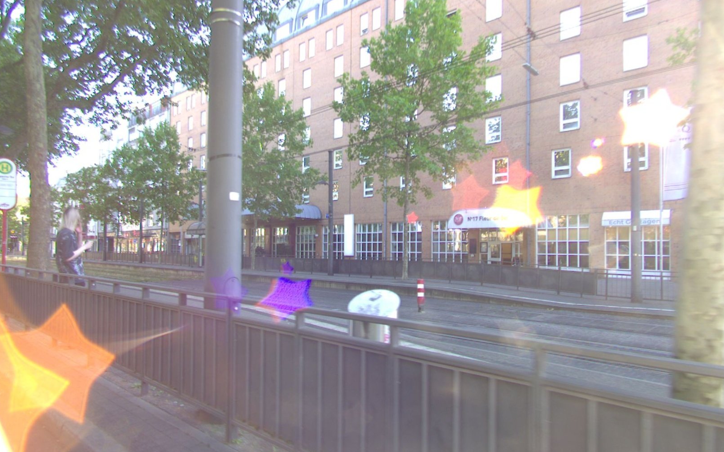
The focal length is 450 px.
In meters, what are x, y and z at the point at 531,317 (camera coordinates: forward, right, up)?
(10.54, 3.96, -2.09)

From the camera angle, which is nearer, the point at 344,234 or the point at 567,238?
the point at 567,238

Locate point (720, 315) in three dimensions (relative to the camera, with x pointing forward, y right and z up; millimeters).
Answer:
(10269, 8019, -1948)

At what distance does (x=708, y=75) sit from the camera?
6.18 ft

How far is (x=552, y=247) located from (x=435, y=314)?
24.7 meters

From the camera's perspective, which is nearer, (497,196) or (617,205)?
(617,205)

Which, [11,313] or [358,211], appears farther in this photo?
[358,211]

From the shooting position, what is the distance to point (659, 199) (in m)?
24.3

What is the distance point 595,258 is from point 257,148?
20.3 metres

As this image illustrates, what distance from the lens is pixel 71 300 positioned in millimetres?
5353

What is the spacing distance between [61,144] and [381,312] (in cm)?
3813

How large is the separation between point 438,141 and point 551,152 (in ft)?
39.1

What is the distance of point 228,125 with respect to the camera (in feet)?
11.4

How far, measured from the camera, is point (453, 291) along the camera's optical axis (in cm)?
1433

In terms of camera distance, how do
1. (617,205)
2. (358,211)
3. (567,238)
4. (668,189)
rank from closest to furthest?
(668,189), (617,205), (567,238), (358,211)

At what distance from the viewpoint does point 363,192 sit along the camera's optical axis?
38352 mm

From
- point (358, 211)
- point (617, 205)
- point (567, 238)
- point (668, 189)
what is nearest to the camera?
point (668, 189)

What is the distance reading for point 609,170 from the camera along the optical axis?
2601cm

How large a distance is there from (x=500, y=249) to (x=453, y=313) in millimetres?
20436

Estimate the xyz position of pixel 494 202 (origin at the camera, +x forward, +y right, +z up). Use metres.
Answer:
(30.42, 8.89, 1.55)

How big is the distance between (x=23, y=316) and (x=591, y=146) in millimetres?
27962

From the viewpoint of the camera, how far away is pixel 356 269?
21798 millimetres

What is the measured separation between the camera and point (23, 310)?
680 cm
